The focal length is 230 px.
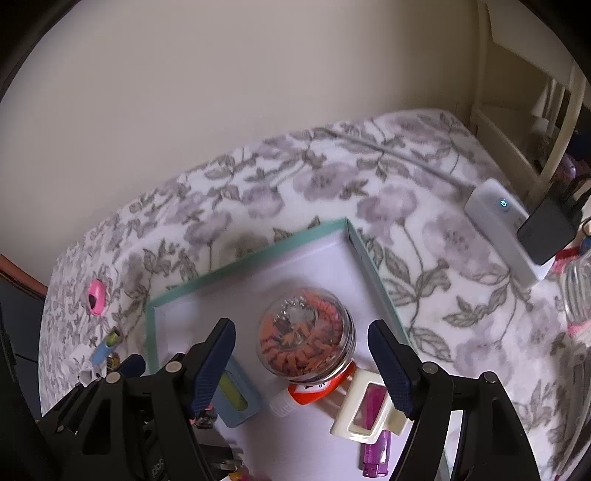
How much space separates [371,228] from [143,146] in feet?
1.335

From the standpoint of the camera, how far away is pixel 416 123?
0.266m

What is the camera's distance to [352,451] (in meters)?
0.129

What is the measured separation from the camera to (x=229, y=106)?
283 mm

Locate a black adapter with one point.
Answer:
(546, 231)

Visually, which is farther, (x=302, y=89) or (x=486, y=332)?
(x=302, y=89)

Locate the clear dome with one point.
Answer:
(306,342)

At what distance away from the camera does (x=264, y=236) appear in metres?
0.241

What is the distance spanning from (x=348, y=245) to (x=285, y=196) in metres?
0.100

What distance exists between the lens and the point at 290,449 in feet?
0.460

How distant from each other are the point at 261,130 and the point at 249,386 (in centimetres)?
35.5

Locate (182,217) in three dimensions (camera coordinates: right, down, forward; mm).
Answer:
(-169, -62, 294)

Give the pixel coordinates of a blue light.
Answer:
(504, 203)

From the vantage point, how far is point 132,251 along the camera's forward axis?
300mm

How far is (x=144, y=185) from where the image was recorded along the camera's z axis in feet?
1.212

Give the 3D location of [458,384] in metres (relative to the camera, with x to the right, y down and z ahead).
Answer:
(0.059, 0.047, 0.060)

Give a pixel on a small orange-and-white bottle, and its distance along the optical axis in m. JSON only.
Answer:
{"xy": [308, 392], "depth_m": 0.143}

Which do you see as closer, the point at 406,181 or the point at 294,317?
the point at 294,317

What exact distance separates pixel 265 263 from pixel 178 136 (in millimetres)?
294

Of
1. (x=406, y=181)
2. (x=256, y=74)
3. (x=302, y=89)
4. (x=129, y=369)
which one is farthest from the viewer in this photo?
(x=302, y=89)

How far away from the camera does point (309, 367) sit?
13.2 centimetres
